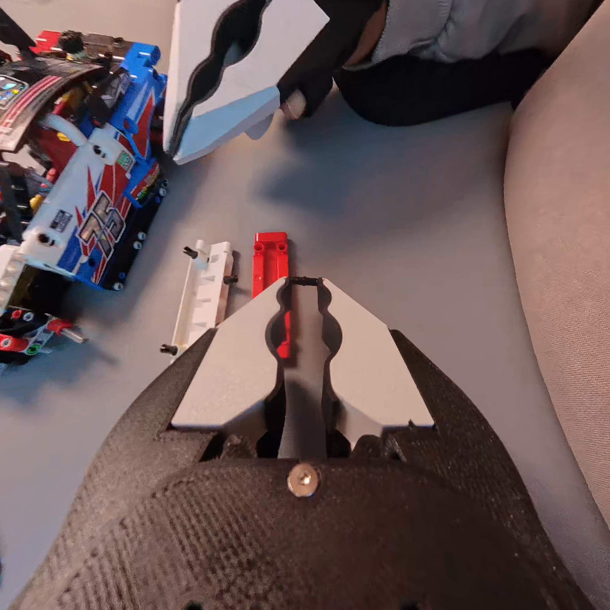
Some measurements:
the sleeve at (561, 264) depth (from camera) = 0.15 m.
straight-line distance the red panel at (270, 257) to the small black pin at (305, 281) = 0.04 m.
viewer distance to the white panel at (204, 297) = 0.17 m.
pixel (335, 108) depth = 0.23 m.
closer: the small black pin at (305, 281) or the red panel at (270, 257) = The small black pin.
